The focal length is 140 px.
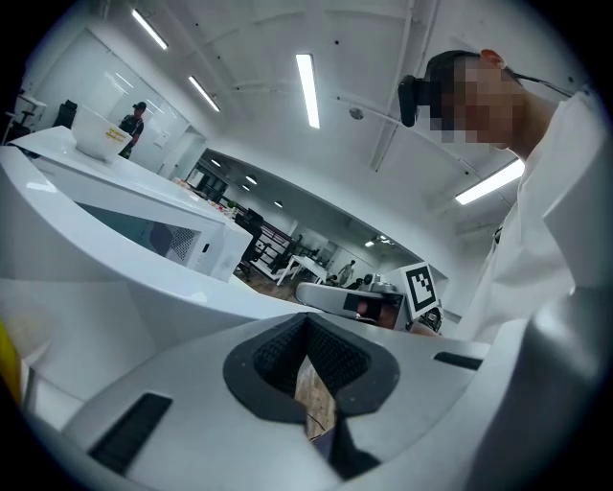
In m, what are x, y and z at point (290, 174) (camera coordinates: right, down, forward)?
(-0.362, -1.692, 3.315)

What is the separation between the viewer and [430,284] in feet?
0.50

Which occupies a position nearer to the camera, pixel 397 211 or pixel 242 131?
pixel 397 211

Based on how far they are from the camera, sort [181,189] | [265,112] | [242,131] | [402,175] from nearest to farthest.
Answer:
[181,189], [402,175], [265,112], [242,131]

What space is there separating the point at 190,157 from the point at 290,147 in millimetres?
3597

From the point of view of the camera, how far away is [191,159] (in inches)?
147.98

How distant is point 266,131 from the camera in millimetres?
3396

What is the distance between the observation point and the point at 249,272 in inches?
98.54

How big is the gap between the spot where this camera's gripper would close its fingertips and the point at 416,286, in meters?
0.13

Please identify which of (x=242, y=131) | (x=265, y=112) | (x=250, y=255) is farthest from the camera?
(x=242, y=131)

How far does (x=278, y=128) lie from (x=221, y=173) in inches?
122.48

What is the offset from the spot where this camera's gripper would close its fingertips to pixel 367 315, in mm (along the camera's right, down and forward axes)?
(66, 34, 46)

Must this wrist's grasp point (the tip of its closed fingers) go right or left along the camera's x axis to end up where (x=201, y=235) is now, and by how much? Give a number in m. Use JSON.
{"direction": "left", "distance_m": 0.215}

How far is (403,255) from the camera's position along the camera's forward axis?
418.0 cm

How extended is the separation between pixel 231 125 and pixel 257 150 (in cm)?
178.2

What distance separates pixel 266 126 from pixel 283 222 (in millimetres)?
2966

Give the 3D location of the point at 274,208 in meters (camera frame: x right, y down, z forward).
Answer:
(-1.052, -1.180, 4.751)

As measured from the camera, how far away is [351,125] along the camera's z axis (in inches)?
90.49

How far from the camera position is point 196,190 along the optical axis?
8.996 feet

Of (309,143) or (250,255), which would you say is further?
(309,143)

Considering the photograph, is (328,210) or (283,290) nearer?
(283,290)

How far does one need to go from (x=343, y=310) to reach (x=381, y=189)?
3.44 meters

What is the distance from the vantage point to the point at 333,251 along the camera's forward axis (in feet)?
15.44

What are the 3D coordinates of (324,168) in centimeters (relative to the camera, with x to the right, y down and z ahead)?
(43.5, -175.5, 314.0)

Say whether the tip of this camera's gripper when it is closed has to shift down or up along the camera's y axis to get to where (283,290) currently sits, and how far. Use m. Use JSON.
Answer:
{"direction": "down", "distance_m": 0.929}

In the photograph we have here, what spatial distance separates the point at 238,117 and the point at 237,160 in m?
1.72

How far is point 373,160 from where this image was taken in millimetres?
2704
